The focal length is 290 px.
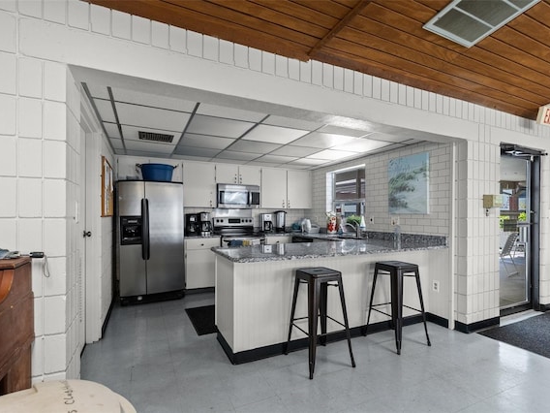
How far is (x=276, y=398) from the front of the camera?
6.51 feet

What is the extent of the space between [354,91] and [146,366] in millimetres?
2859

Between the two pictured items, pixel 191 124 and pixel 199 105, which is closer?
pixel 199 105

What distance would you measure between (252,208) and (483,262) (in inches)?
147

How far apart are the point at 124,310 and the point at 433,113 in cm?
435

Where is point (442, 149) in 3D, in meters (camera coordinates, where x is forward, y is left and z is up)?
(3.39, -1.98, 0.67)

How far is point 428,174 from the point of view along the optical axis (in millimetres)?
3555

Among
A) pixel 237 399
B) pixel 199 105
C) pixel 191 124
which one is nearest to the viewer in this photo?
pixel 237 399

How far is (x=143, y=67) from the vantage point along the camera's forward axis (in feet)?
5.44

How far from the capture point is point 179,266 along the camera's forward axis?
4.31m

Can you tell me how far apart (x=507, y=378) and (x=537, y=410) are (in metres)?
0.37

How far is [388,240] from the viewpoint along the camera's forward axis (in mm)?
4028

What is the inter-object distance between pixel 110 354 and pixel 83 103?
2189 mm

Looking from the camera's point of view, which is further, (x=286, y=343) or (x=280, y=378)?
(x=286, y=343)

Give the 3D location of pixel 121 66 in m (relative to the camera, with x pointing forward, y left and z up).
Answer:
(1.61, 0.86, 0.79)

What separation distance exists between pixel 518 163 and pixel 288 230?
151 inches

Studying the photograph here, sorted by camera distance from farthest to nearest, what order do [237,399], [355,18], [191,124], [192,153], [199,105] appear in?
[192,153], [191,124], [199,105], [237,399], [355,18]

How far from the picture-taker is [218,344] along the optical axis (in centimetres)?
281

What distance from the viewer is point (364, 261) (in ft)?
10.1

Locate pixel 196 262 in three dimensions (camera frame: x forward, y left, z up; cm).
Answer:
(463, 128, -90)

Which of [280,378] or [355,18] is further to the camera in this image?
[280,378]

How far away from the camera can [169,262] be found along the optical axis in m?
4.24

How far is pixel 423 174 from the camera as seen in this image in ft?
11.8
